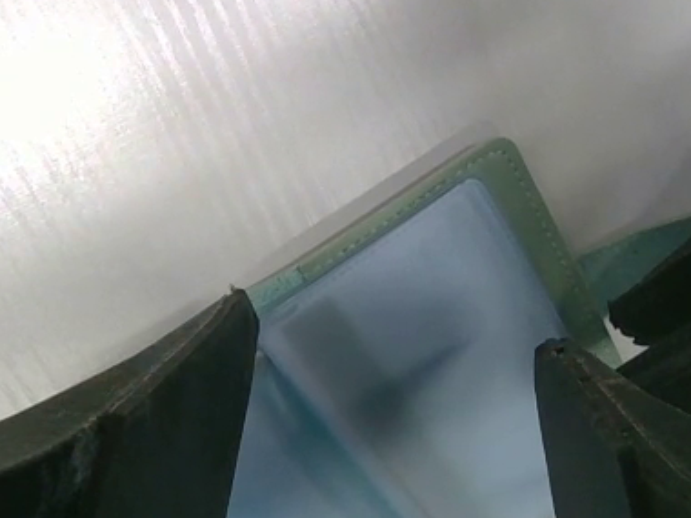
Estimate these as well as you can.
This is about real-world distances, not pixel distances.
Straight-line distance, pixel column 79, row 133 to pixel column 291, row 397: 7.5 cm.
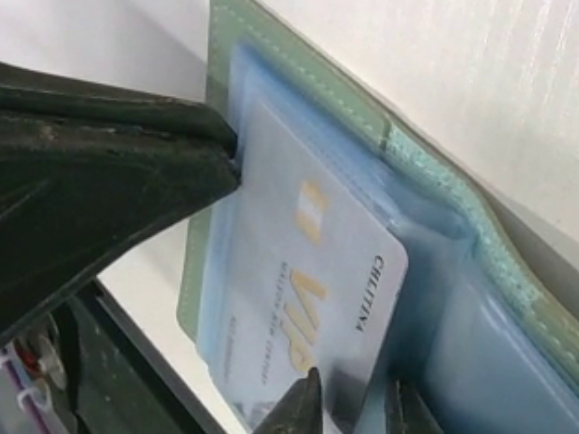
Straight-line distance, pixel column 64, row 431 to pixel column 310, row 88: 36.3 cm.
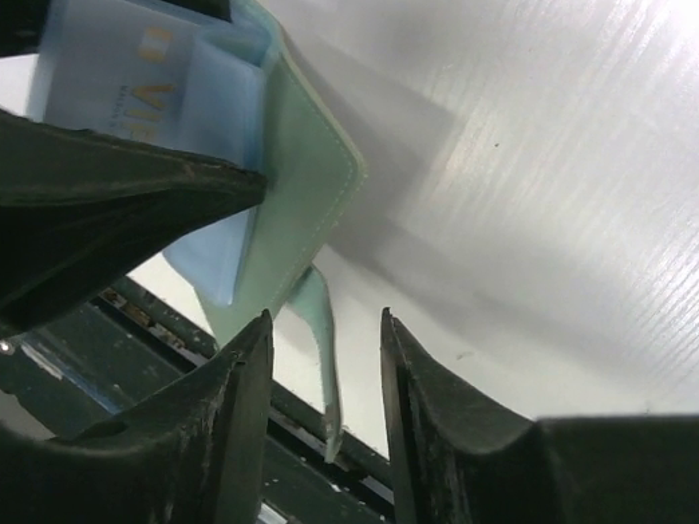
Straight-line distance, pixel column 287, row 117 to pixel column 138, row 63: 5.2 cm.
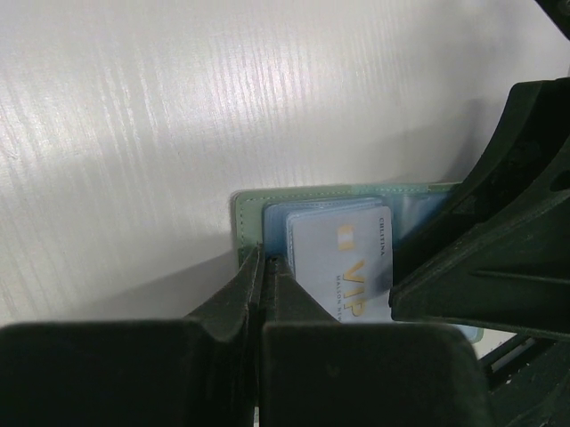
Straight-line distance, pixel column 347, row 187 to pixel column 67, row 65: 12.2 cm.
